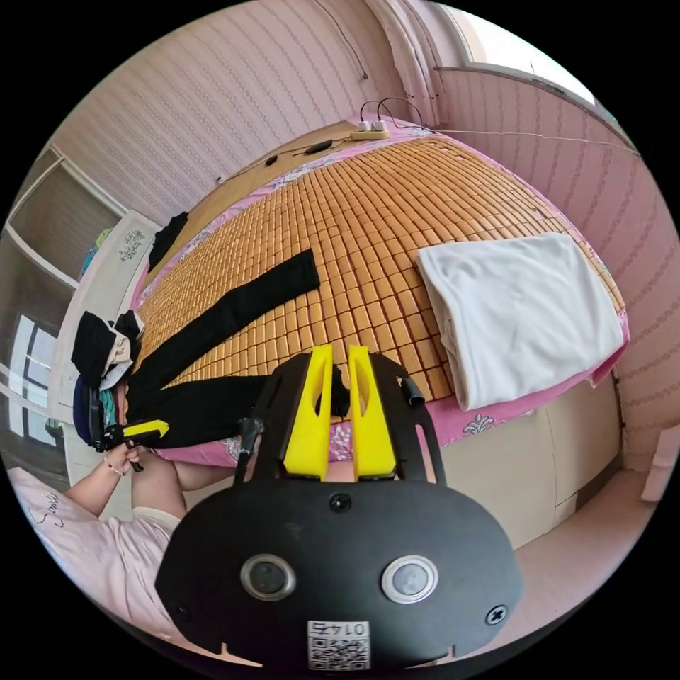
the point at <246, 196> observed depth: 75 centimeters.
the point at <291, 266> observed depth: 40 centimeters.
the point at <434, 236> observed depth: 31 centimeters.
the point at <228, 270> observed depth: 53 centimeters.
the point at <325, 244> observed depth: 40 centimeters.
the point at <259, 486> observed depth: 5 centimeters.
